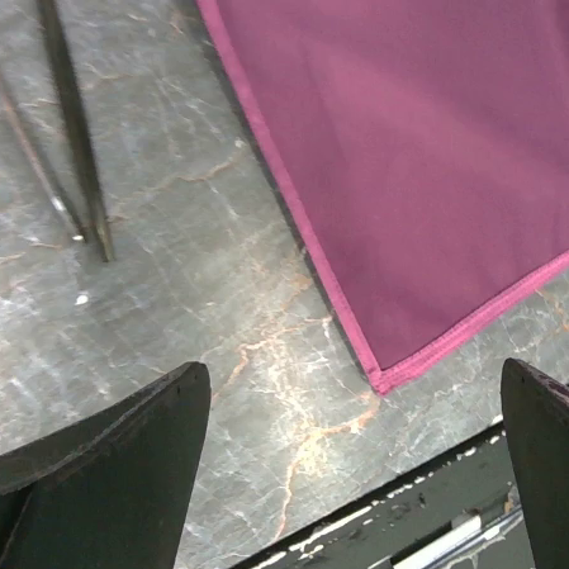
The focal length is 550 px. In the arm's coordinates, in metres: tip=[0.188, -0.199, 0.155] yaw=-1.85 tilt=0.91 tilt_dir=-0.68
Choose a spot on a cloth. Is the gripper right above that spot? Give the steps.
Cloth: pixel (427, 108)
Spot straight below the gripper: (226, 326)
Gap right in the picture: about 0.120 m
Gap up in the picture: about 0.124 m
Picture right, in the arm's axes = (cos(yaw), sin(yaw)) = (cos(-1.85), sin(-1.85)) = (-0.276, -0.961)
Picture up, in the arm's axes = (-sin(yaw), cos(yaw)) = (0.961, -0.276)
Move = gap right * picture right + gap up * picture up = 0.120 * (-0.276, -0.961) + 0.124 * (0.961, -0.276) = (0.086, -0.150) m
New position = tip + move = (0.188, -0.199) + (0.086, -0.150) = (0.274, -0.349) m
Distance to move = sqrt(0.086^2 + (-0.150)^2) = 0.173 m
Lined up (within 0.02 m)? 0.173 >= 0.02, so no
